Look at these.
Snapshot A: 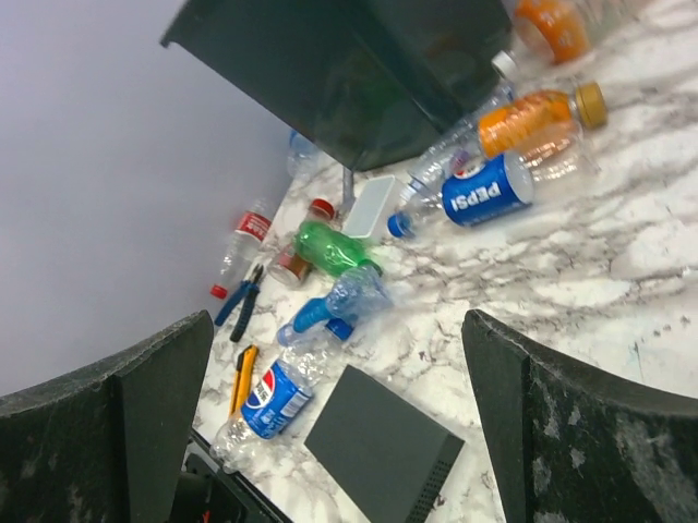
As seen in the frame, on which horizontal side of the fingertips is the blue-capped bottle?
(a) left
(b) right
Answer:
(b) right
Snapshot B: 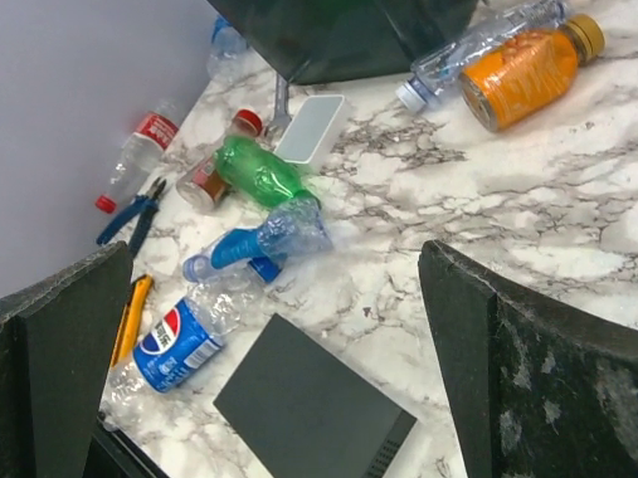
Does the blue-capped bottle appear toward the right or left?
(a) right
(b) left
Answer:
(b) left
